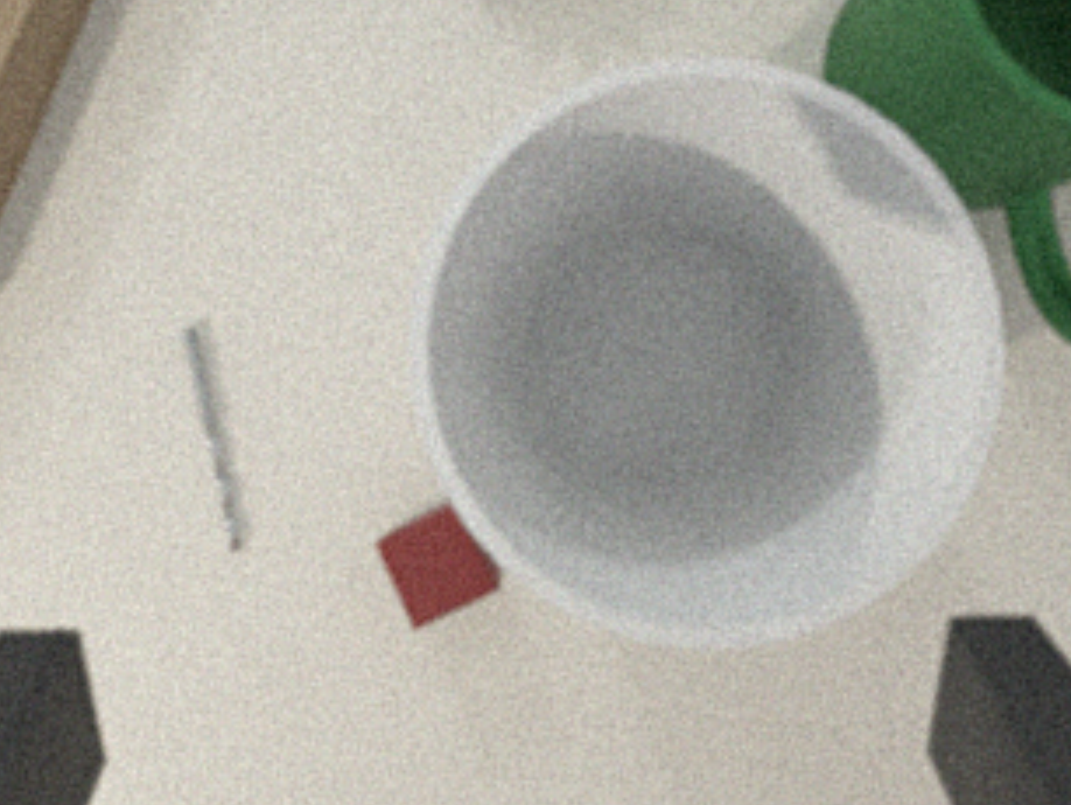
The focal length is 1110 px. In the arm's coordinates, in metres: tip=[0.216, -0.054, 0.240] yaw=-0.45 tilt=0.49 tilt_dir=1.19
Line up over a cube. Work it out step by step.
Cube: pixel (439, 565)
Where the gripper would land: (530, 521)
Offset right in the picture ≈ -0.019 m
Offset up in the picture ≈ -0.006 m
Picture right, in the arm's axes = (cos(yaw), sin(yaw)) = (cos(-0.45), sin(-0.45)) = (0.900, -0.435)
Picture up, in the arm's axes = (-sin(yaw), cos(yaw)) = (0.435, 0.900)
Move = offset right × picture right + offset up × picture up = -0.019 × (0.900, -0.435) + (-0.006) × (0.435, 0.900) = (-0.020, 0.003) m
New position = tip + move = (0.216, -0.054) + (-0.020, 0.003) = (0.196, -0.051) m
Length of the move = √((-0.020)² + 0.003²) = 0.02022 m
Lined up before the move (within 0.02 m)? 0.02022 ≥ 0.02, so no
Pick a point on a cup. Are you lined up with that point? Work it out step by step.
Cup: pixel (705, 351)
Where the gripper would land: (530, 521)
Offset right in the picture ≈ 0.042 m
Offset up in the picture ≈ 0.039 m
Picture right, in the arm's axes = (cos(yaw), sin(yaw)) = (cos(-0.45), sin(-0.45)) = (0.900, -0.435)
Picture up, in the arm's axes = (-sin(yaw), cos(yaw)) = (0.435, 0.900)
Move = offset right × picture right + offset up × picture up = 0.042 × (0.900, -0.435) + 0.039 × (0.435, 0.900) = (0.055, 0.017) m
New position = tip + move = (0.216, -0.054) + (0.055, 0.017) = (0.271, -0.037) m
Length of the move = √(0.055² + 0.017²) = 0.058 m
Lined up (within 0.02 m)? 0.058 ≥ 0.02, so no
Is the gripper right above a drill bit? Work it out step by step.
Drill bit: pixel (211, 432)
Where the gripper would land: (530, 521)
Offset right in the picture ≈ -0.075 m
Offset up in the picture ≈ 0.022 m
Picture right, in the arm's axes = (cos(yaw), sin(yaw)) = (cos(-0.45), sin(-0.45)) = (0.900, -0.435)
Picture up, in the arm's axes = (-sin(yaw), cos(yaw)) = (0.435, 0.900)
Move = offset right × picture right + offset up × picture up = -0.075 × (0.900, -0.435) + 0.022 × (0.435, 0.900) = (-0.058, 0.052) m
New position = tip + move = (0.216, -0.054) + (-0.058, 0.052) = (0.158, -0.002) m
Length of the move = √((-0.058)² + 0.052²) = 0.078 m
Lined up (within 0.02 m)? 0.078 ≥ 0.02, so no
